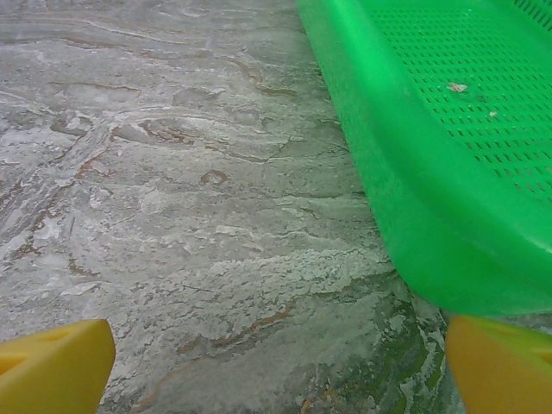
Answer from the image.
camera to pixel (x=241, y=150) distance pls
Answer: 0.206 m
Which of these two is further from the camera: pixel (x=40, y=272), pixel (x=24, y=72)?
Answer: pixel (x=24, y=72)
Check which of pixel (x=447, y=157) and pixel (x=231, y=298) is farther from the camera.
Answer: pixel (x=231, y=298)
